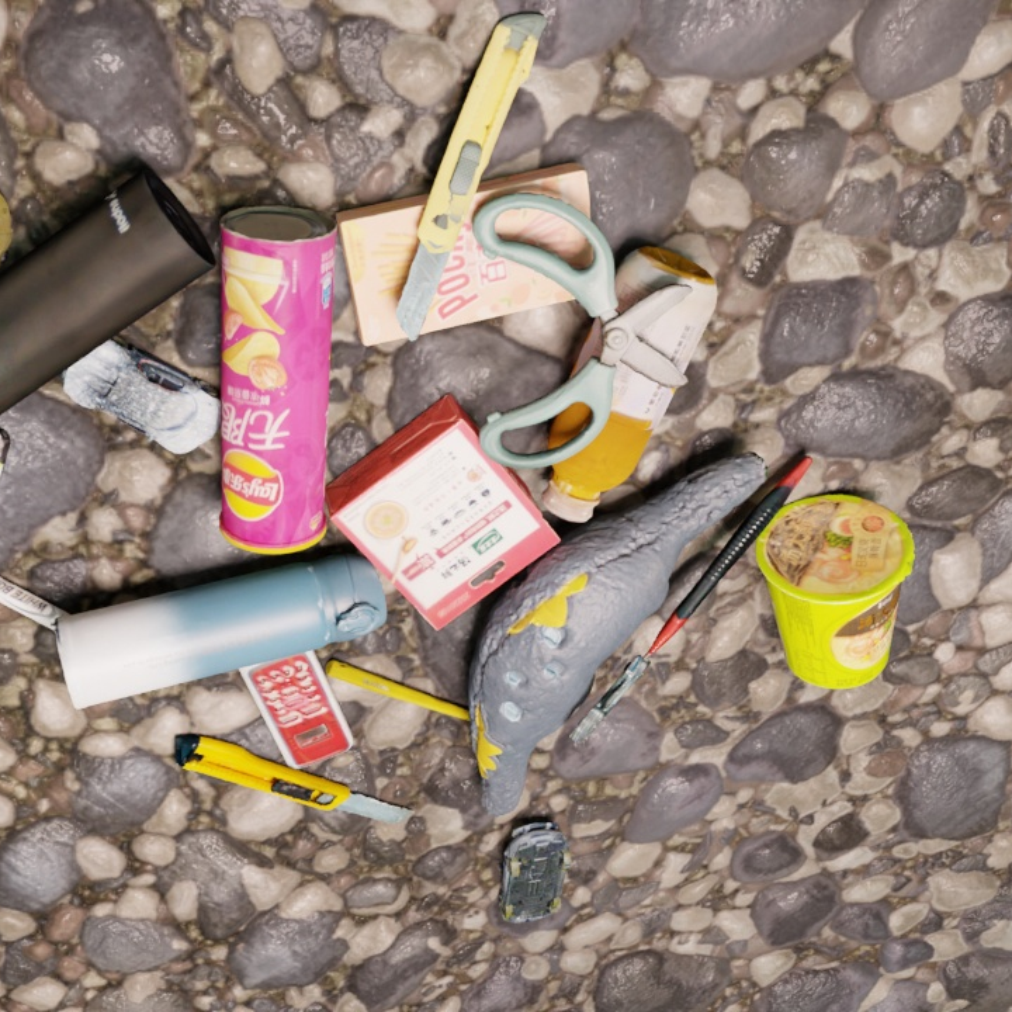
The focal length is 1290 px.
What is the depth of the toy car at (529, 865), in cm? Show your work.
Edge pixels: (538, 819), (528, 922)
Actual span parallel to the image plane: about 8.9 cm
Apparent span = sqrt((538 - 528)^2 + (922 - 819)^2) = 103 px
Depth = focal length * actual span / apparent span = 1290 * 8.9 / 103 = 111.5 cm
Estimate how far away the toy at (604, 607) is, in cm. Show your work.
Edge pixels: (755, 453), (484, 809)
Actual span parallel to the image plane: about 32.8 cm
Apparent span = sqrt((755 - 484)^2 + (809 - 453)^2) = 447 px
Depth = focal length * actual span / apparent span = 1290 * 32.8 / 447 = 94.7 cm
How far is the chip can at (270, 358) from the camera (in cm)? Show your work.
Edge pixels: (277, 204), (277, 555)
Actual span parallel to the image plane: about 22.0 cm
Apparent span = 555 - 204 = 351 px
Depth = focal length * actual span / apparent span = 1290 * 22.0 / 351 = 80.9 cm
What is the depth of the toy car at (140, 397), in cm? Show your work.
Edge pixels: (76, 361), (216, 433)
Actual span parallel to the image plane: about 9.9 cm
Apparent span = sqrt((216 - 76)^2 + (433 - 361)^2) = 157 px
Depth = focal length * actual span / apparent span = 1290 * 9.9 / 157 = 81.3 cm
